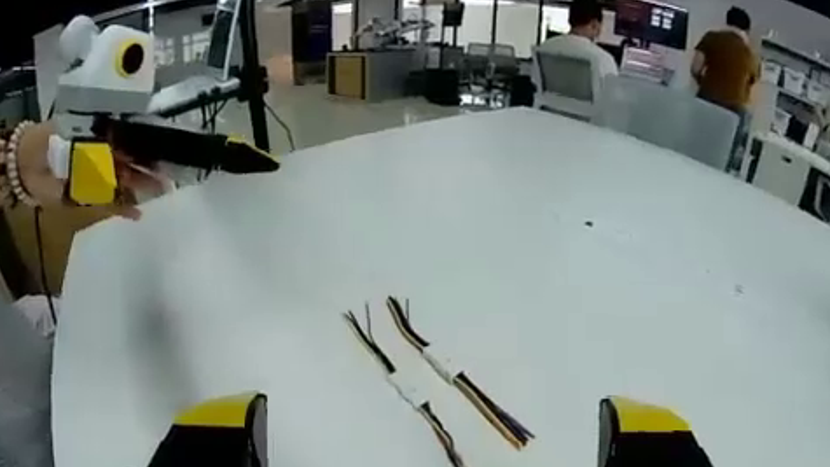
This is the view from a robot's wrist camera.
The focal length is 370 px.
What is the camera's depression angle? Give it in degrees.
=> 31 deg
